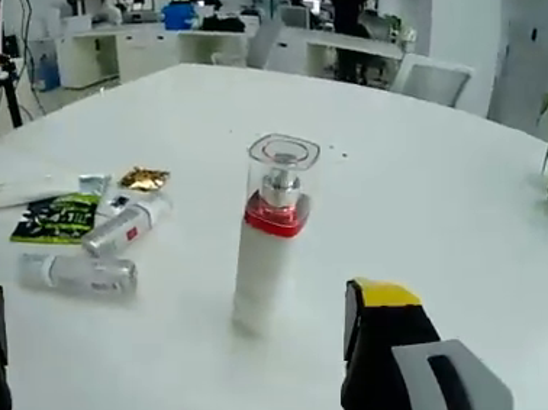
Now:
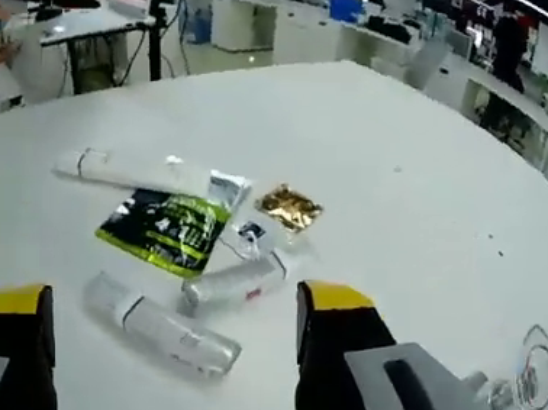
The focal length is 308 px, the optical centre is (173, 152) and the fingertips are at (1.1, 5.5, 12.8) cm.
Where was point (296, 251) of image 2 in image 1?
[154, 199]
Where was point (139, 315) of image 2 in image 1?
[59, 266]
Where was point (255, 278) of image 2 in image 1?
[129, 221]
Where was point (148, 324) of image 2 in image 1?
[67, 269]
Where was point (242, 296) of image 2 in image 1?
[124, 236]
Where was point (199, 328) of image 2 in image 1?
[102, 261]
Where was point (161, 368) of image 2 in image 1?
[86, 301]
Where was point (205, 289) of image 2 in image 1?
[97, 239]
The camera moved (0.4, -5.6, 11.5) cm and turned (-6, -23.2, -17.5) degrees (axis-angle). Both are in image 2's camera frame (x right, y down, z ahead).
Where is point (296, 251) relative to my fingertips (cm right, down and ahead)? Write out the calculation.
In image 1: (154, 199)
Lens distortion: too large to triangulate
Depth ≈ 25.9 cm
Right of the camera ≈ 11.4 cm
Down from the camera ≈ 9.2 cm
Offset = (right, down, depth) − fingertips = (11.4, 9.2, 25.9) − (1.1, 5.5, 12.8) = (10.3, 3.7, 13.1) cm
If I closed now, would that point be between the fingertips? no
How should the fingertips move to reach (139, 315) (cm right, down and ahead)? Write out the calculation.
In image 1: (59, 266)
Lens distortion: too large to triangulate
Depth ≈ 19.6 cm
Right of the camera ≈ -2.4 cm
Down from the camera ≈ 11.6 cm
Offset = (right, down, depth) − fingertips = (-2.4, 11.6, 19.6) − (1.1, 5.5, 12.8) = (-3.5, 6.1, 6.8) cm
If I closed now, would that point be between the fingertips? no
